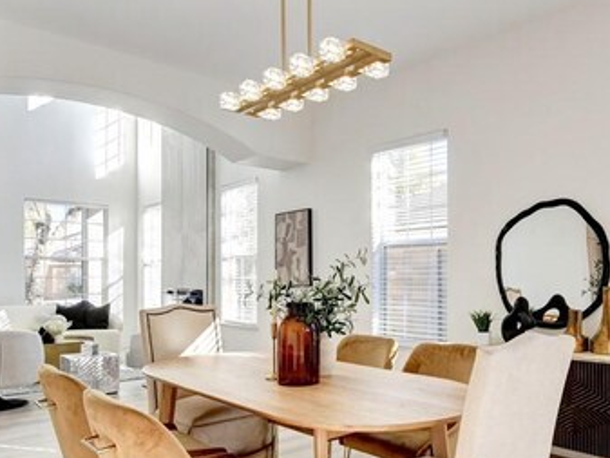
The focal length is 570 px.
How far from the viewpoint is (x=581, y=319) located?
3.27 m

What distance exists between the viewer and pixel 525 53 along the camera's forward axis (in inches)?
149

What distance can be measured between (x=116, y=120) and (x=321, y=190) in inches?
208

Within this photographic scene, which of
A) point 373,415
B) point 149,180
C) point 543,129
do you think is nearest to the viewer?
point 373,415

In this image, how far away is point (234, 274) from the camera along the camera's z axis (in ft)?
22.4

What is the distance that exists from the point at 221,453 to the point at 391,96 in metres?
3.41

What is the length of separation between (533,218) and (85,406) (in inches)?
117

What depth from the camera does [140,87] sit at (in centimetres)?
465

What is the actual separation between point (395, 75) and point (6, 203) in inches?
240

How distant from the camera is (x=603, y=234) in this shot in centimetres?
323

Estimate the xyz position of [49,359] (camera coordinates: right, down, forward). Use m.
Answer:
(-2.83, 1.49, 6.83)

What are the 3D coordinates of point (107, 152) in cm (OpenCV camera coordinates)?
(-300, -116, 949)

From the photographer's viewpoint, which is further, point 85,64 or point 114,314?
point 114,314

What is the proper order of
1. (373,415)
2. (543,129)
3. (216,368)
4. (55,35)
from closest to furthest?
(373,415) < (216,368) < (543,129) < (55,35)

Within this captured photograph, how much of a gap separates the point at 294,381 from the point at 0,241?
726 centimetres

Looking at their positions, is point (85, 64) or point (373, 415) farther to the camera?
point (85, 64)

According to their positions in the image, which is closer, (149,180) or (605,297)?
(605,297)

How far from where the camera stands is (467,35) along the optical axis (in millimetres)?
4028

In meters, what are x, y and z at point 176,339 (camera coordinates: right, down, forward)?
(-0.73, 0.65, 3.45)

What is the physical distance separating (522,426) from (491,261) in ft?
8.03

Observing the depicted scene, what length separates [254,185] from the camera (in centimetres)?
651

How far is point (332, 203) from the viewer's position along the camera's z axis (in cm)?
534

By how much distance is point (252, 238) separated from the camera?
21.4 feet
